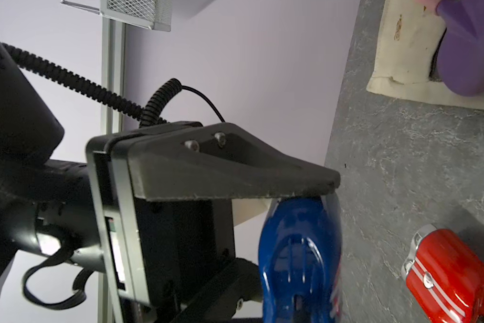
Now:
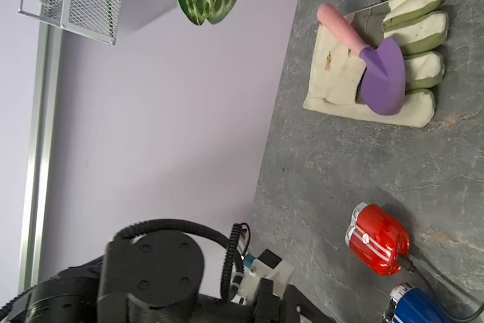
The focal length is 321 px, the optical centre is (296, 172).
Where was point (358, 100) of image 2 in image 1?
[432, 76]
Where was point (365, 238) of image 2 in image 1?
[427, 279]
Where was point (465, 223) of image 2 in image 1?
out of view
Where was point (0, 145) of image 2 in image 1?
[78, 136]
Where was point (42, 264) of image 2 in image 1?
hidden
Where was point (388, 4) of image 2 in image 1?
out of view
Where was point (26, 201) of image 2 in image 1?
hidden
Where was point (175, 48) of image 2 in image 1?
[231, 30]
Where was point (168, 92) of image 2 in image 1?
[225, 80]
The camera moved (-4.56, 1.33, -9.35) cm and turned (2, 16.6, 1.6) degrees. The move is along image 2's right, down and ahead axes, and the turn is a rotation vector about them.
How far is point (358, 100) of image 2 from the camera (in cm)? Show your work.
Match in image 1: (432, 76)
Lens distortion: small, but non-square pixels can throw off triangulation
Estimated depth ~ 40.9 cm
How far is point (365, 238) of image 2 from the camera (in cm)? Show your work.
Match in image 1: (427, 279)
Lens distortion: small, but non-square pixels can throw off triangulation
Estimated depth ~ 33.3 cm
